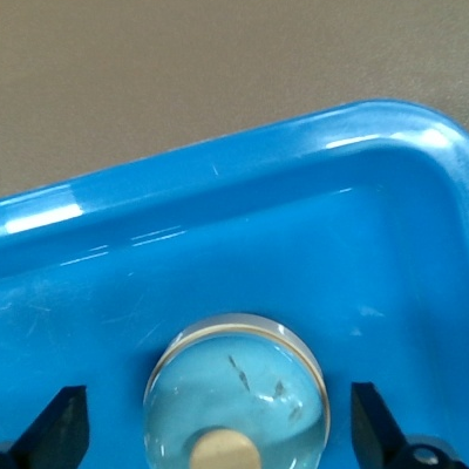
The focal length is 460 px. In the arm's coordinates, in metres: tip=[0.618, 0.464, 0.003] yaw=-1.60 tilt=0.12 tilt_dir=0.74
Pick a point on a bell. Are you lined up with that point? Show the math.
Bell: pixel (236, 412)
Going straight down, the gripper lands at: (218, 393)
Error right in the image ≈ 0.010 m
Error up in the image ≈ 0.008 m (measured in the arm's xy plane; from this camera angle, the point appears below the landing spot)
Image right, in the arm's axes = (cos(yaw), sin(yaw)) = (cos(-1.60), sin(-1.60)) = (-0.029, -1.000)
Image up, in the arm's axes = (-sin(yaw), cos(yaw)) = (1.000, -0.029)
Move = error right * image right + error up * image up = 0.010 * (-0.029, -1.000) + 0.008 * (1.000, -0.029) = (0.008, -0.010) m
New position = tip + move = (0.618, 0.464) + (0.008, -0.010) = (0.626, 0.454) m
Distance to move = sqrt(0.008^2 + (-0.010)^2) = 0.013 m
Lined up (within 0.02 m)? 0.013 < 0.02, so yes
